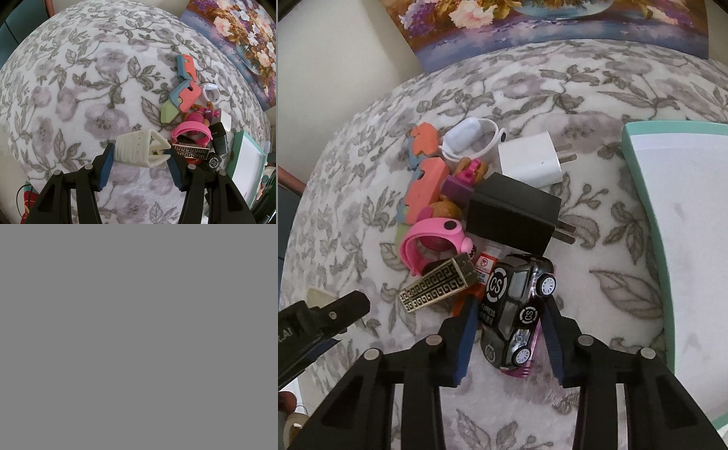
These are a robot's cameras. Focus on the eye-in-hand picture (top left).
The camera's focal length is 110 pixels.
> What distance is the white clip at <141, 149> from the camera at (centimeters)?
~8.2 cm
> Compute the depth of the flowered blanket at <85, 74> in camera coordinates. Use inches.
~7.2 in
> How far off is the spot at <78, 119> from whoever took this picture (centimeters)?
~16.0 cm
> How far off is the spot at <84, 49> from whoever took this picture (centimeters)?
~19.8 cm
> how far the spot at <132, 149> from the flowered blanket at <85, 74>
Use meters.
~0.166 m
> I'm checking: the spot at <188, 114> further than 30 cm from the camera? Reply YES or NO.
NO
